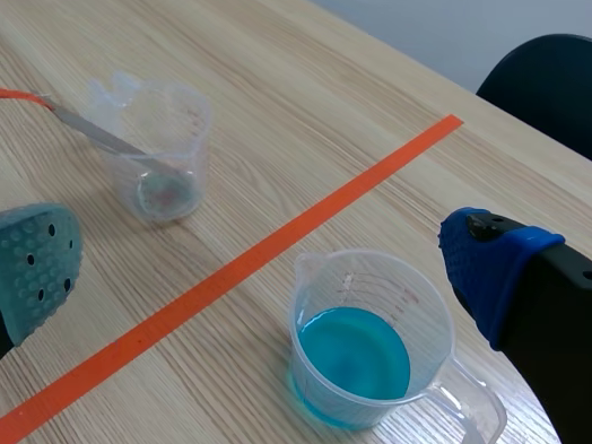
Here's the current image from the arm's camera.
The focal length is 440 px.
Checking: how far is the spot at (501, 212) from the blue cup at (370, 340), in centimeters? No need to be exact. 21
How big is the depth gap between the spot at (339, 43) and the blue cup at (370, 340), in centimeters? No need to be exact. 29
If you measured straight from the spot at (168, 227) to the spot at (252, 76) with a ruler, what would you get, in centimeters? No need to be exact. 24
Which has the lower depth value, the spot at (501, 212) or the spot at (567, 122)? spot at (501, 212)
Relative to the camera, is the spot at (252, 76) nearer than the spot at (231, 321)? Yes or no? No.
